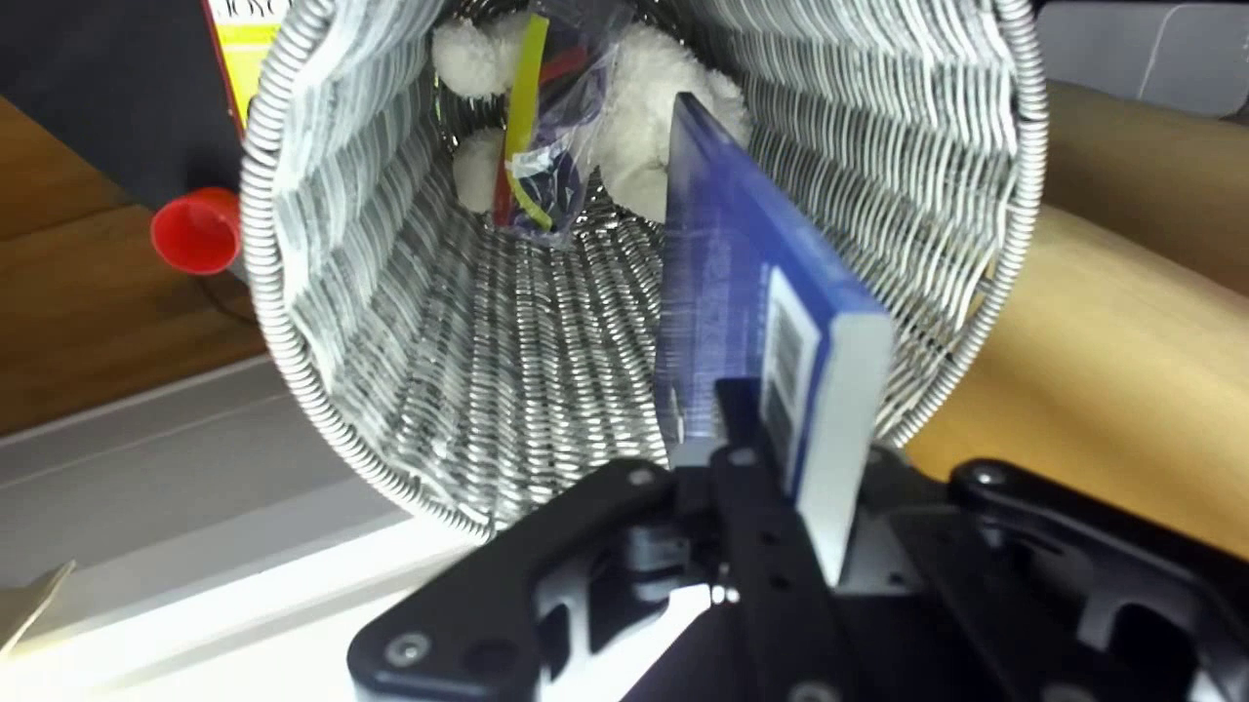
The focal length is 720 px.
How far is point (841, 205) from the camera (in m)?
0.366
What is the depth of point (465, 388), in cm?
34.1
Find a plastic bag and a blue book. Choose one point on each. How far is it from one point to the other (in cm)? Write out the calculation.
Plastic bag: pixel (574, 30), depth ≈ 38.3 cm
Blue book: pixel (825, 332), depth ≈ 10.6 cm
Difference across the image ≈ 18.0 cm
Depth difference = 38.3 − 10.6 = 27.7 cm
Straight-line distance = √(difference across the image² + depth difference²) = √(18.0² + 27.7²) = 33.0 cm
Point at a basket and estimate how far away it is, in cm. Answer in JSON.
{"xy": [462, 339], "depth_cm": 36.4}
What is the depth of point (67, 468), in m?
1.160
